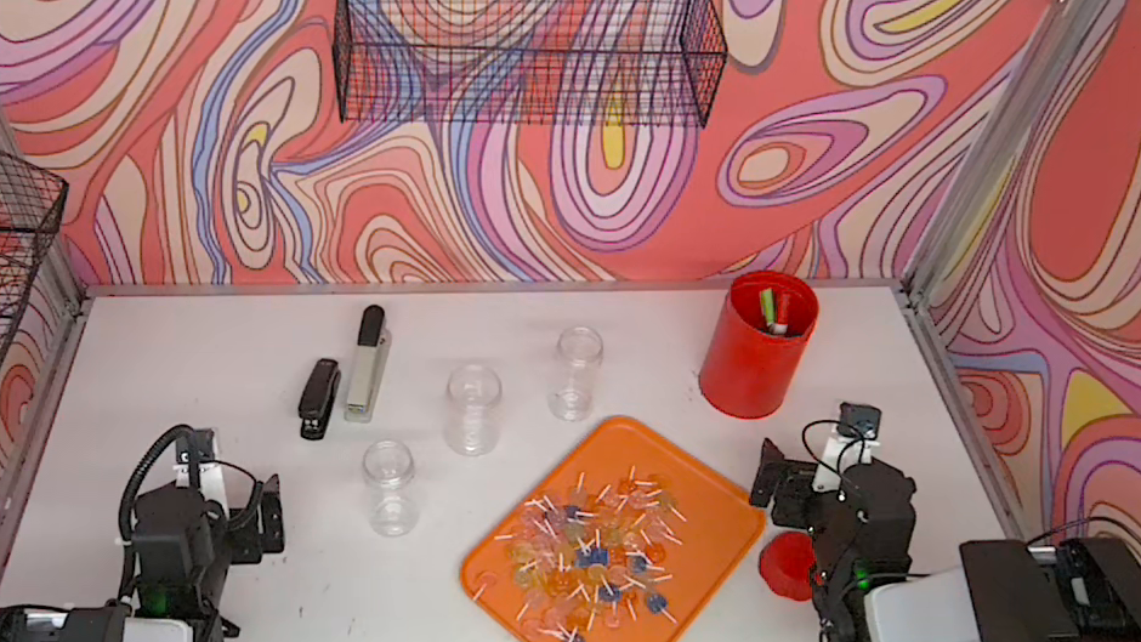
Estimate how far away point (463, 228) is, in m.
1.20
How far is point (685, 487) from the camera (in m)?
1.02
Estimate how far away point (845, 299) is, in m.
1.24
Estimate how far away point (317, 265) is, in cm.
124.0
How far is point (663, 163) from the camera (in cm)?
113.0
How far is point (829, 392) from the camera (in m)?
1.10
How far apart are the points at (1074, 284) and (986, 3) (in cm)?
31.9
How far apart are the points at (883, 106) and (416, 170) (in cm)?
56.8
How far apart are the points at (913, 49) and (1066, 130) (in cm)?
18.9
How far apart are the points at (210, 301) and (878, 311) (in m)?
0.93
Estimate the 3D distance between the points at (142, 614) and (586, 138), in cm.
74.3
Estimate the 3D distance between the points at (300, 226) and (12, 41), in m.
0.39
